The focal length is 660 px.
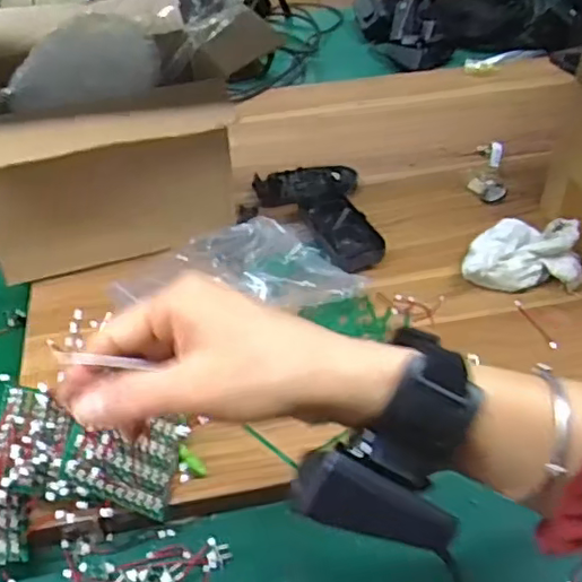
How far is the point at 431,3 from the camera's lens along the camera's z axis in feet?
3.661

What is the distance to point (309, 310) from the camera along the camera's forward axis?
59.0cm

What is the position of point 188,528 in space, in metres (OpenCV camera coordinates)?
(-0.074, 0.170, 0.473)

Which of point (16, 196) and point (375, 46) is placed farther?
point (375, 46)

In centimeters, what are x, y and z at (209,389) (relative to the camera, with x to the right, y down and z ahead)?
(-3.3, 4.0, 26.9)

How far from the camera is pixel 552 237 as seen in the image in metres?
0.586

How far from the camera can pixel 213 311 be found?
276 millimetres

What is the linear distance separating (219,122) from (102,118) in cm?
9.5

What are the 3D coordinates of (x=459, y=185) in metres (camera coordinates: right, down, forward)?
(0.184, -0.115, 0.719)

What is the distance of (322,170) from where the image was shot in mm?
749

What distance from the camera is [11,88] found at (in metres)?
0.540

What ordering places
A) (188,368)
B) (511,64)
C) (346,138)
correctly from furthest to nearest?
(511,64), (346,138), (188,368)

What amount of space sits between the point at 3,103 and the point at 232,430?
323mm

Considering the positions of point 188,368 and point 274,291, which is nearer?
point 188,368

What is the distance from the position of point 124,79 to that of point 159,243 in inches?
6.30

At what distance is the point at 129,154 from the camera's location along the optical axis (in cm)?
60.8

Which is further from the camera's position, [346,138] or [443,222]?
[346,138]

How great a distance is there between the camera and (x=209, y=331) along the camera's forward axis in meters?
0.274

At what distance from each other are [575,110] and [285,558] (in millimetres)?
466

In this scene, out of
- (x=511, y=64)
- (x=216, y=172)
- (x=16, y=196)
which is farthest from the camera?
(x=511, y=64)

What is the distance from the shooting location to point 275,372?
0.266 m

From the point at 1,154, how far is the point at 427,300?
37.5cm

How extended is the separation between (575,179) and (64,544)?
1.751 ft
